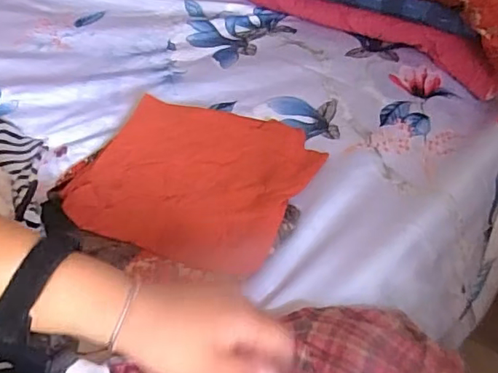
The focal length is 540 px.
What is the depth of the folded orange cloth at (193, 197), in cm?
64.2
